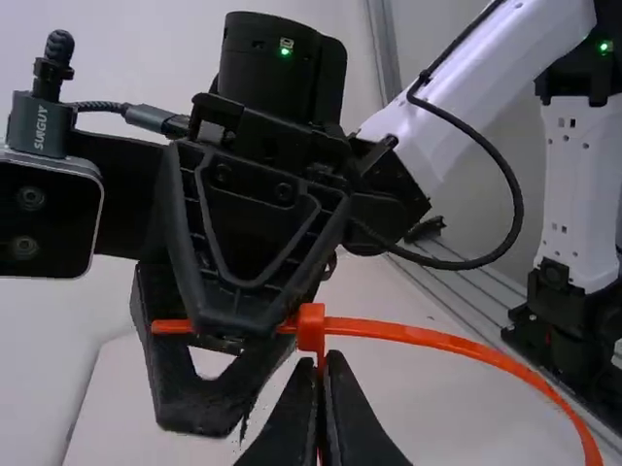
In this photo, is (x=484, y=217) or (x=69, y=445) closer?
(x=69, y=445)

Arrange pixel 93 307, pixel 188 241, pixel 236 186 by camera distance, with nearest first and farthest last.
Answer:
pixel 188 241, pixel 236 186, pixel 93 307

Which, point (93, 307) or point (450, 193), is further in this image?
point (450, 193)

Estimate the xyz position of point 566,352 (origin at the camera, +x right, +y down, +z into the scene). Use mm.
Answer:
(290, 137, 442)

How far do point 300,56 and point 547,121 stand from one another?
0.269 m

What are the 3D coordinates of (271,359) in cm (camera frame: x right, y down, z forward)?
(-1.4, 3.7, 11.5)

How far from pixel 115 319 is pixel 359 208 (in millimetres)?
828

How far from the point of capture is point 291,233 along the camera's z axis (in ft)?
0.442

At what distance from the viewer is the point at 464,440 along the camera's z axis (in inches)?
18.61

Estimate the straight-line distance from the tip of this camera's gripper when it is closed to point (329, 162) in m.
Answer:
0.096

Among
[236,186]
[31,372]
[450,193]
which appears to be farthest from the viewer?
[450,193]

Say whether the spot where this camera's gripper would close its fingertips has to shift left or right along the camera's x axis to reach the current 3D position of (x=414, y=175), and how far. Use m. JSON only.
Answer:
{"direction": "right", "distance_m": 0.063}

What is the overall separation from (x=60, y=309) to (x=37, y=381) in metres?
0.184

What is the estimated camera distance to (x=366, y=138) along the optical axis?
10.56 inches

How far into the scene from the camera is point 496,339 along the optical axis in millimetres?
575

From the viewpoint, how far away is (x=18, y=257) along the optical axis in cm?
13.9

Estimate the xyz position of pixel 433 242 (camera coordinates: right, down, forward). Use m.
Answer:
(0.259, 0.013, 0.857)

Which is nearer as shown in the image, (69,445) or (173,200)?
(173,200)

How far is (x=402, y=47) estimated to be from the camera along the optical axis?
0.824 m

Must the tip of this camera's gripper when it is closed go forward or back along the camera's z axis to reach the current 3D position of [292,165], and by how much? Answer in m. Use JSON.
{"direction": "forward", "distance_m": 0.065}

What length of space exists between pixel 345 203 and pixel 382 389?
0.507 m

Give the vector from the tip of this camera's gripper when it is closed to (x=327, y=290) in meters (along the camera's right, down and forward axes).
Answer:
(0.017, 0.087, 0.757)

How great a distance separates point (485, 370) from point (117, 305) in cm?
76.2

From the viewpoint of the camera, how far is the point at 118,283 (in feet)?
2.738

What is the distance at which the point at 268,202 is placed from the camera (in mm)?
137

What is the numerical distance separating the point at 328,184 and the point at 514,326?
0.526 m

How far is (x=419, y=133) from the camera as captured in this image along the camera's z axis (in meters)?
0.248
